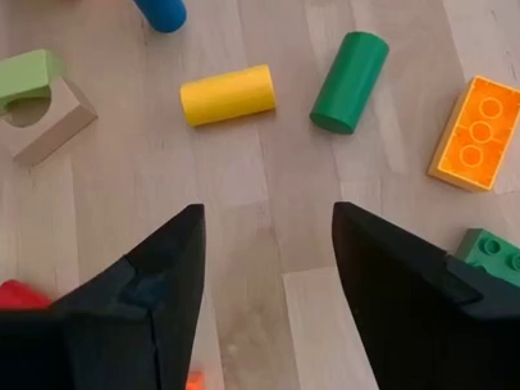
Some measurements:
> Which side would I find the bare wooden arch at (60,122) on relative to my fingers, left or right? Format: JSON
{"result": "left"}
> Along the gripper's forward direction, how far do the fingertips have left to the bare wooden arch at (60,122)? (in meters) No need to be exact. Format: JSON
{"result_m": 0.18}
